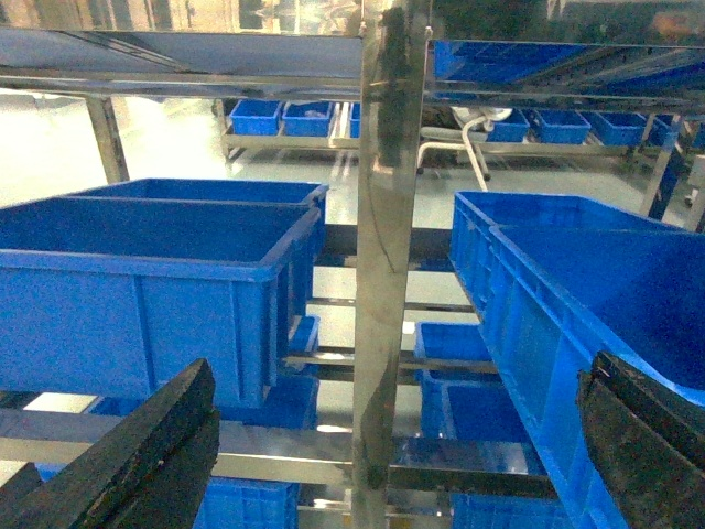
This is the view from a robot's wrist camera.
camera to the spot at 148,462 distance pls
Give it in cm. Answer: ~7.4cm
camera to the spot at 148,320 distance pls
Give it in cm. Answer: ~45.8cm
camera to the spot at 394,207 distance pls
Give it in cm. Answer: ~30.1cm
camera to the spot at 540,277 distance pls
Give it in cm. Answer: ~44.5cm
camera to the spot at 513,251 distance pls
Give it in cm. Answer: ~52.7cm
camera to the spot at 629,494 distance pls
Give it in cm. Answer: ~8.5cm
